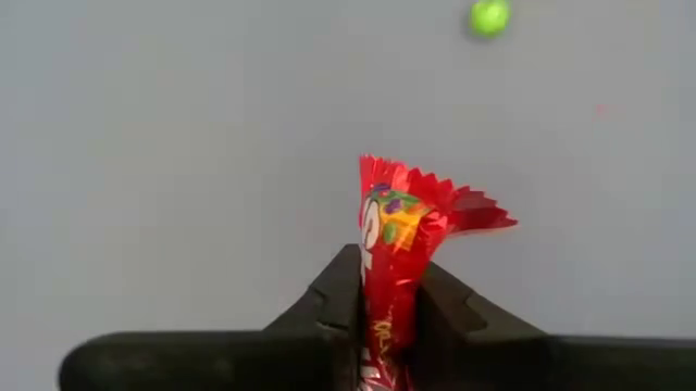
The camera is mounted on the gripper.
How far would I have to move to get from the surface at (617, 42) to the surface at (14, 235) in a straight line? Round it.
I get 0.28 m.

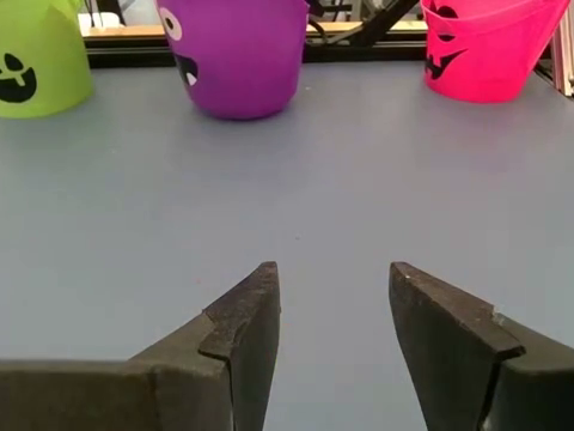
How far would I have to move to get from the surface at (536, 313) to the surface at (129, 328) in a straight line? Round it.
I get 0.24 m.

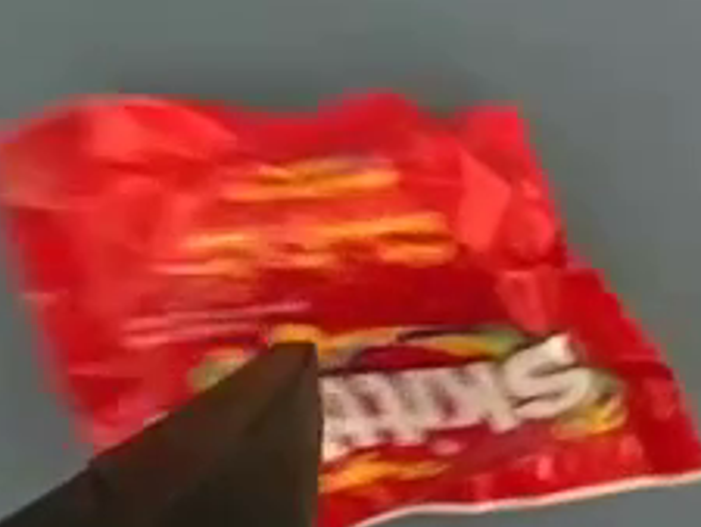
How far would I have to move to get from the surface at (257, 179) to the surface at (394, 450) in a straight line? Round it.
I get 0.04 m.

